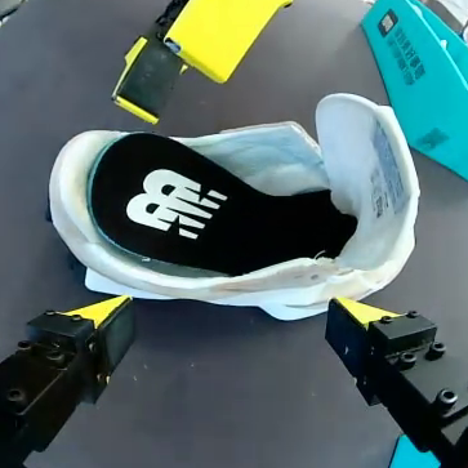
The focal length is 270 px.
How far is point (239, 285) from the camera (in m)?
0.117
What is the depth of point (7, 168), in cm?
18.6
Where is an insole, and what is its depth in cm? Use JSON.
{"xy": [169, 206], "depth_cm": 12.8}
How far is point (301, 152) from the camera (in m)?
0.142
